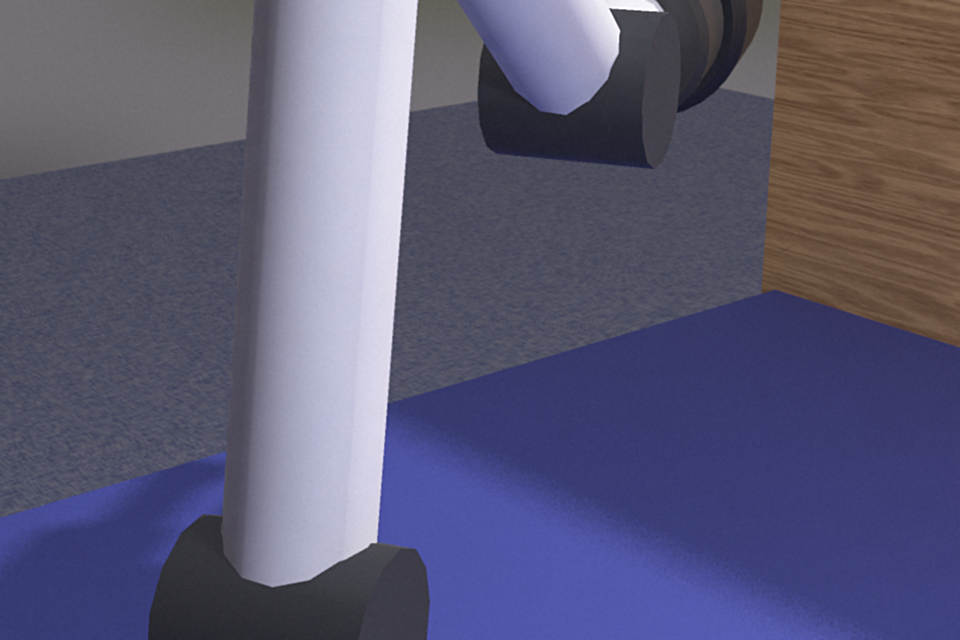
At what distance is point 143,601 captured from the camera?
2.459 ft

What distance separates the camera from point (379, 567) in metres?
0.450

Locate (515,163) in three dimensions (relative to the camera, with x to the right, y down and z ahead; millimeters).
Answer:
(108, -478, 5324)

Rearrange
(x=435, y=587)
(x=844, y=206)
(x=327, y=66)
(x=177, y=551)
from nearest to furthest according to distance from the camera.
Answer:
(x=327, y=66), (x=177, y=551), (x=435, y=587), (x=844, y=206)

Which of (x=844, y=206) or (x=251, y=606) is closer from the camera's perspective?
(x=251, y=606)

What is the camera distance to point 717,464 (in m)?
0.895

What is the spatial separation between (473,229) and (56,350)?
1311 millimetres

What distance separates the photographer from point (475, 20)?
0.551 m

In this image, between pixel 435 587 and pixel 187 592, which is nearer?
pixel 187 592

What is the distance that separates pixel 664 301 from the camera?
407.3cm

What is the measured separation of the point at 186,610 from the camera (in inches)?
17.87

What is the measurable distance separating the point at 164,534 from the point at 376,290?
397mm

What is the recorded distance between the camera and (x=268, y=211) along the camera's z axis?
44.0cm

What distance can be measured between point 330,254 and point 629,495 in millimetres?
446

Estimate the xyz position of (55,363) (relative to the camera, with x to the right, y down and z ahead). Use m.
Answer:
(-0.886, 0.091, 3.638)

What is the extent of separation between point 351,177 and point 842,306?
29.29 inches

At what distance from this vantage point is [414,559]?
471 mm

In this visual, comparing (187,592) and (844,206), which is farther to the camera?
(844,206)

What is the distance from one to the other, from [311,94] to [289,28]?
0.057 feet

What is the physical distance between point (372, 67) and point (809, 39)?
2.367 feet

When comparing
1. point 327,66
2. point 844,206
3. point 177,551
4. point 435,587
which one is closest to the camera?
point 327,66

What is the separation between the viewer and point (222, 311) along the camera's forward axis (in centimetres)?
396.8

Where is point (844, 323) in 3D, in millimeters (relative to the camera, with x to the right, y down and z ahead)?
(232, 2, 1108)
